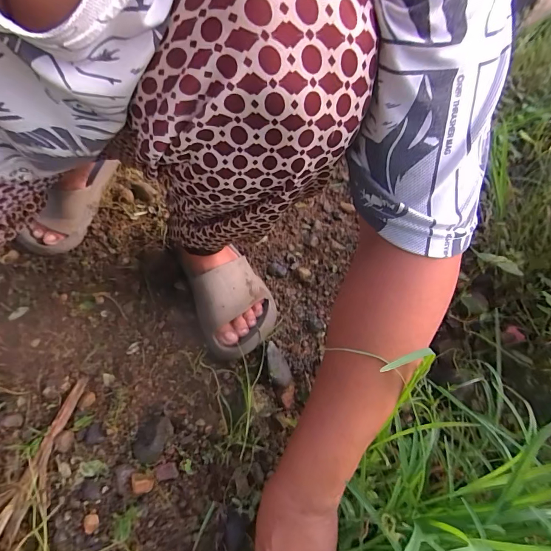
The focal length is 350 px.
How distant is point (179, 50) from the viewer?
0.170 metres

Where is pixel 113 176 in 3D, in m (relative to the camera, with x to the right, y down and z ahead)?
(-0.304, -0.186, 0.659)

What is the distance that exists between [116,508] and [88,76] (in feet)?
1.438

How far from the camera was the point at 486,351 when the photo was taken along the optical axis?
19.73 inches

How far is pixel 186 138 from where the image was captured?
0.621 feet

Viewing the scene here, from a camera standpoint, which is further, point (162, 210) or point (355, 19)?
point (162, 210)

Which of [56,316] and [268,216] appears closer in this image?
[268,216]

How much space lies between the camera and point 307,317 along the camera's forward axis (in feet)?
1.774

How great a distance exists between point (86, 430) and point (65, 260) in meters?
0.270

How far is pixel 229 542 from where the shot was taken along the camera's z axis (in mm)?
385

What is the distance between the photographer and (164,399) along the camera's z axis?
1.514 ft

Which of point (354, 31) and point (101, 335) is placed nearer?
point (354, 31)

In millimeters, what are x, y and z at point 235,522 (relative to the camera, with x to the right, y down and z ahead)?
(-45, 277, 393)

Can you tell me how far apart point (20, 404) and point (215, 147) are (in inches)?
18.17

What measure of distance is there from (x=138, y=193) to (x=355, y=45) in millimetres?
578

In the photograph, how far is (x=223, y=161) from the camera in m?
0.205

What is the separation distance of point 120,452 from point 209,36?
17.94 inches

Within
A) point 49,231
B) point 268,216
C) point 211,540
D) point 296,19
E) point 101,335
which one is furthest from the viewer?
point 49,231

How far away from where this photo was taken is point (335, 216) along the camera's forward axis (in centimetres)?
65.6

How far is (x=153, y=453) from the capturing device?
418 millimetres

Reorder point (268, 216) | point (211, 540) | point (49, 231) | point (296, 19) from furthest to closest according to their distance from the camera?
1. point (49, 231)
2. point (211, 540)
3. point (268, 216)
4. point (296, 19)

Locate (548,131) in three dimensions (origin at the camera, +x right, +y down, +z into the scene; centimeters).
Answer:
(53.4, -28.2, 68.6)

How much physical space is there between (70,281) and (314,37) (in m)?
0.543
